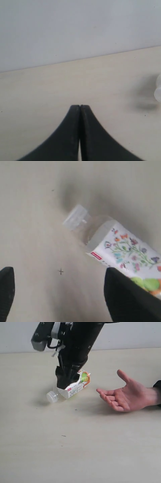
* **forward gripper travel left to the bottle near (122,248):** 10.8 cm.
* **the bottle near (122,248) lateral side vs the fingertips:** Right.
